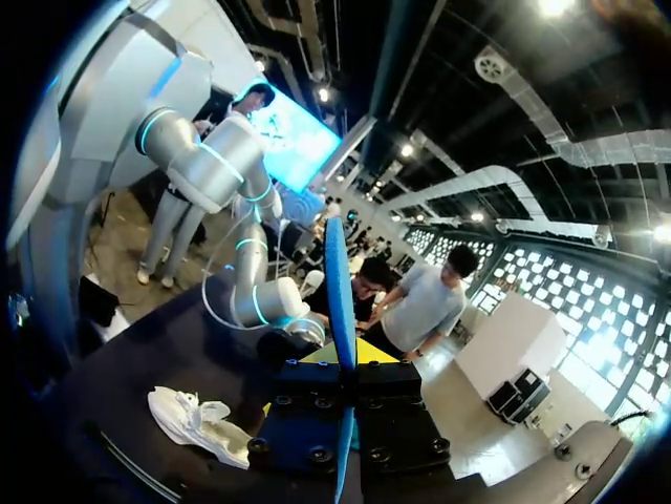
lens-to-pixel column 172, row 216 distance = 1144 mm.
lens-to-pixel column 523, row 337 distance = 3962 mm.
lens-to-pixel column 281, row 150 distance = 1670 mm.
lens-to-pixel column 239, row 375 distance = 509 mm.
